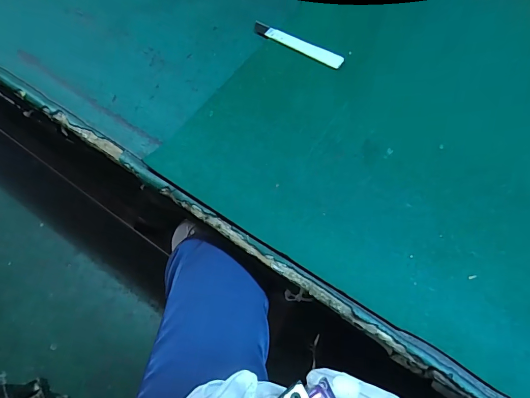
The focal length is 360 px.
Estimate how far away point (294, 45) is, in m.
0.502
